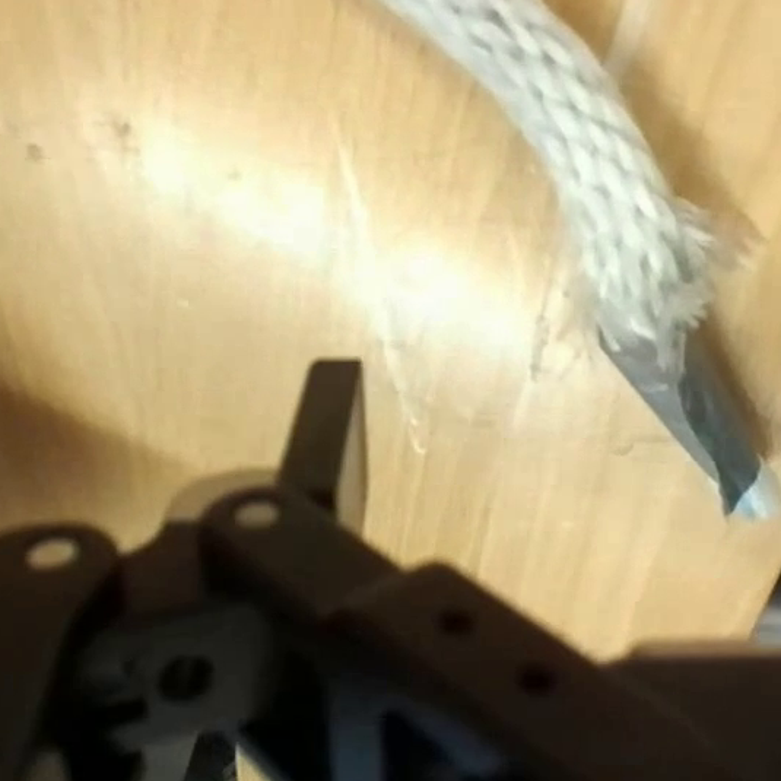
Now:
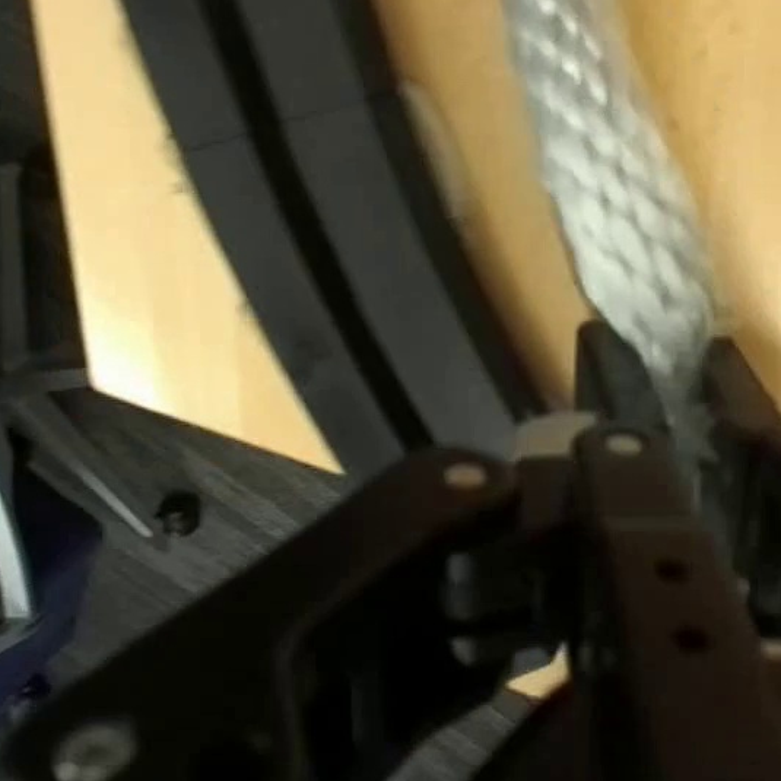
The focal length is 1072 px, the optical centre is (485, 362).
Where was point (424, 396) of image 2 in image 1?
out of view
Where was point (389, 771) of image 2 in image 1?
on the gripper
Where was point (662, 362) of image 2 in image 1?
moved
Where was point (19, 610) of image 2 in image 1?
out of view
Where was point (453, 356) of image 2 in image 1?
out of view
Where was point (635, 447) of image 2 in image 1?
on the gripper
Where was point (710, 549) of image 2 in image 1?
on the gripper
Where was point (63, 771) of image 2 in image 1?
on the gripper
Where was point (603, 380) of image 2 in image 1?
on the gripper
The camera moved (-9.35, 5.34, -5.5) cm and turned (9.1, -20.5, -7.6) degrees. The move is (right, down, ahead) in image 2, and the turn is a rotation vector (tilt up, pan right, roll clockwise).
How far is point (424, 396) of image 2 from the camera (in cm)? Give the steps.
Same point in image 1: out of view, so can't triangulate
Depth by eye ≈ 29.0 cm
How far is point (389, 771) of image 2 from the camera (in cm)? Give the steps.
Same point in image 1: it moves with the camera, so can't triangulate
Depth by eye ≈ 10.9 cm
